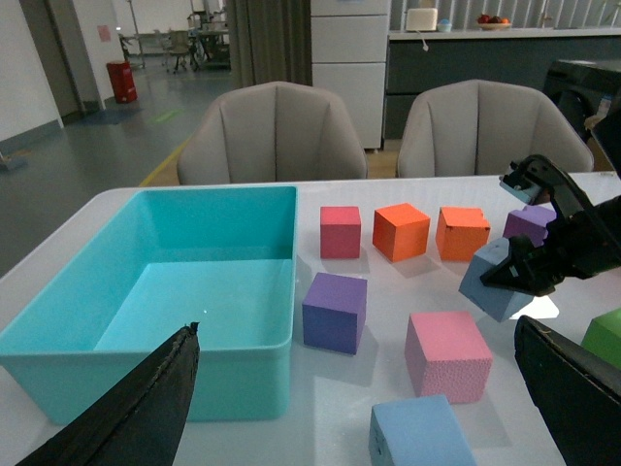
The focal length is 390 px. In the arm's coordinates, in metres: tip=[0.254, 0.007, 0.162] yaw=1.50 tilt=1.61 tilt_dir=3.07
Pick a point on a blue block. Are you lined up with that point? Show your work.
Blue block: at (414, 431)
Going straight down, the gripper lands: below the picture
Offset right in the picture ~ 0.070 m
Offset up in the picture ~ 0.097 m
Picture right, in the arm's axes = (cos(yaw), sin(yaw)) = (cos(1.50), sin(1.50)) = (0.071, 0.997)
Picture up, in the arm's axes = (-sin(yaw), cos(yaw)) = (-0.997, 0.071)
Move = offset right * picture right + offset up * picture up = 0.070 * (0.071, 0.997) + 0.097 * (-0.997, 0.071) = (-0.092, 0.077) m
Goal = tip + move = (0.254, 0.007) + (-0.092, 0.077) = (0.162, 0.084) m
Length of the move = sqrt((-0.092)**2 + 0.077**2) = 0.120 m
Lined up (within 0.02 m)? 0.120 >= 0.02, so no
